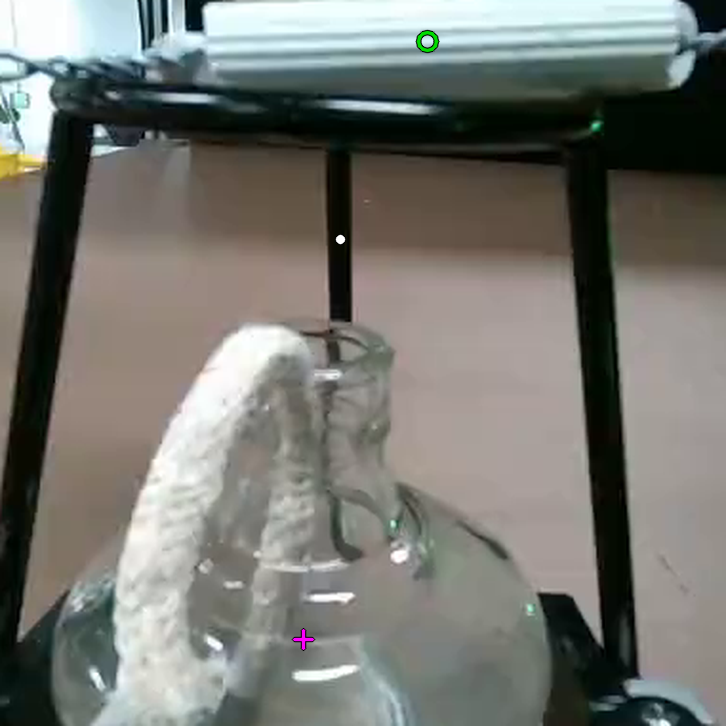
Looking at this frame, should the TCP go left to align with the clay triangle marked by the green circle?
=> no
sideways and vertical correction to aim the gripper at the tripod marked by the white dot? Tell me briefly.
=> 0.1 centimetres right and 7.8 centimetres up.
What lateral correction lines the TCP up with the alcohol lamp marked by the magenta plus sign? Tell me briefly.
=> 0.1 centimetres left, roughly.
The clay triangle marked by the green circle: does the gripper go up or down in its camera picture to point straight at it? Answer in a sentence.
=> Go up.
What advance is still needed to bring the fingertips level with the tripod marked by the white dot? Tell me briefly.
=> Something like 5.6 centimetres.
